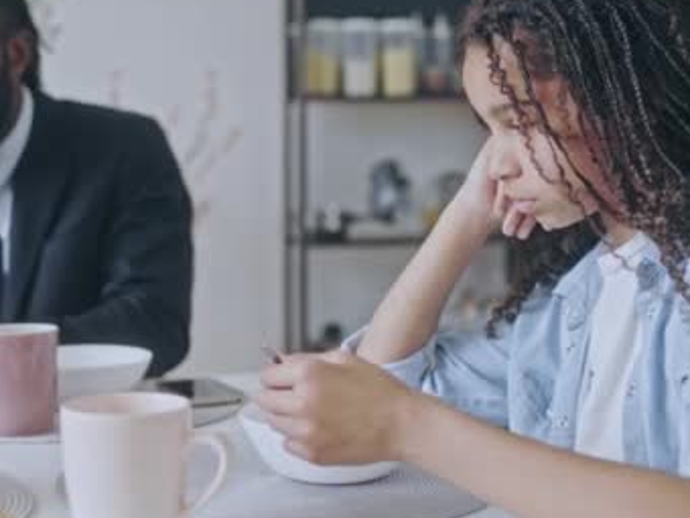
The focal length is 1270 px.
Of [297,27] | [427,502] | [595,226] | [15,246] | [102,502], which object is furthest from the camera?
[297,27]

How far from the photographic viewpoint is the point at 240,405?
1222 millimetres

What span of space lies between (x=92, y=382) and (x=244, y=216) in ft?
7.31

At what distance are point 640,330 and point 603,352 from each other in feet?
0.15

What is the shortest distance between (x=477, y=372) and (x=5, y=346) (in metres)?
0.42

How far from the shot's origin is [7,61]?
183cm

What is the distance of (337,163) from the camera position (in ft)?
11.3

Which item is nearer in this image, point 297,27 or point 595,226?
point 595,226

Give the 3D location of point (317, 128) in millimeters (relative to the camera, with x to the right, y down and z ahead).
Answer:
(-74, -349, 3413)

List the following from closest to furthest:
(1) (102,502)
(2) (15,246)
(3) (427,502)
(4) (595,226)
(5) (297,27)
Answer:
(1) (102,502)
(3) (427,502)
(4) (595,226)
(2) (15,246)
(5) (297,27)

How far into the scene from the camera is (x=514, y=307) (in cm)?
117

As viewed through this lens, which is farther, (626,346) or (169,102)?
(169,102)

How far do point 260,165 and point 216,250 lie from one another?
26cm

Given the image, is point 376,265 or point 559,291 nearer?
point 559,291

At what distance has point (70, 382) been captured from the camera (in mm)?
1163

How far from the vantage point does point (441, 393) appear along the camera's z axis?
1176mm

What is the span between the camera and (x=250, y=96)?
3.35 m

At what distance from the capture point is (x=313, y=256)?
3449 mm

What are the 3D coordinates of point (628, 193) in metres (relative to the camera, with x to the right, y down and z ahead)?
(0.21, -0.05, 0.94)

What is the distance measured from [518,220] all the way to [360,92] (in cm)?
221

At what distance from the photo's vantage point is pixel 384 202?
11.1ft

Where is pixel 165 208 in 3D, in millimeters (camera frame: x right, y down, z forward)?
(-270, -76, 1904)

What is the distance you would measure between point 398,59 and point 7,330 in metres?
2.30
